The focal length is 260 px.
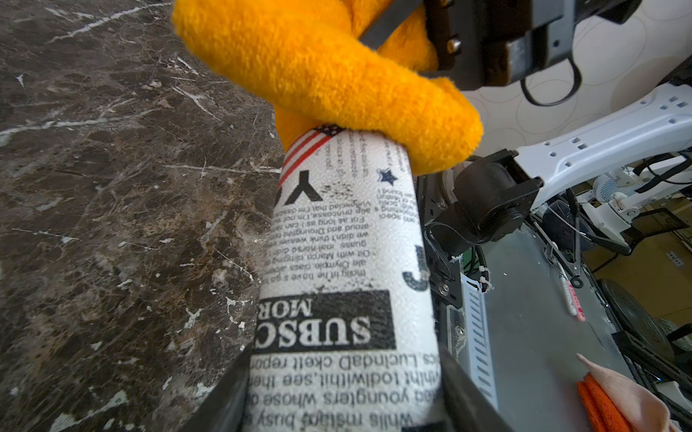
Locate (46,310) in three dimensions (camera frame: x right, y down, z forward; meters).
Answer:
(-0.187, 0.055, 0.158)

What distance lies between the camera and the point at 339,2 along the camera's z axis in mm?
125

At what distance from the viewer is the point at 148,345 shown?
172mm

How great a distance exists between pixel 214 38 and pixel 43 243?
20.8cm

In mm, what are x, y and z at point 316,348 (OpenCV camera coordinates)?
(-8, 35, 73)

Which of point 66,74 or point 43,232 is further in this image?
point 66,74

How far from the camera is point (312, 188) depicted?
0.095 meters

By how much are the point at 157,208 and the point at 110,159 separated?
6.3 cm

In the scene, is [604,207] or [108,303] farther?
[604,207]

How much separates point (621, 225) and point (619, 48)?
2.632 feet

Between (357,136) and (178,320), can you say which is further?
(178,320)

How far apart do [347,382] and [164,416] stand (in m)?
0.162

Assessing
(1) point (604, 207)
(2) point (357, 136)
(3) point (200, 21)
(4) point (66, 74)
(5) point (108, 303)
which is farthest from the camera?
(1) point (604, 207)

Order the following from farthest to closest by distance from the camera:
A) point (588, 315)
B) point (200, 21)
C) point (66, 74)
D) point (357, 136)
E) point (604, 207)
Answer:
point (604, 207)
point (588, 315)
point (66, 74)
point (357, 136)
point (200, 21)

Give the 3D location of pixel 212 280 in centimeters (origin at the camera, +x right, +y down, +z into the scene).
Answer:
(-11.3, 5.1, 21.6)

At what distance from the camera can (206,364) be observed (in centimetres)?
18.3

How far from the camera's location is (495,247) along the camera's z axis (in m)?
0.509

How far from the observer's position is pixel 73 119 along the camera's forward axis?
23.5 centimetres

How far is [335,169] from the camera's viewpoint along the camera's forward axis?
96 mm

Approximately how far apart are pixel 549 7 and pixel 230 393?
17.8 cm

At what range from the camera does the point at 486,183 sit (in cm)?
30.1

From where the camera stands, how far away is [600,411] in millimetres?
344

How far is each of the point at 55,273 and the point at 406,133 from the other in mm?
239
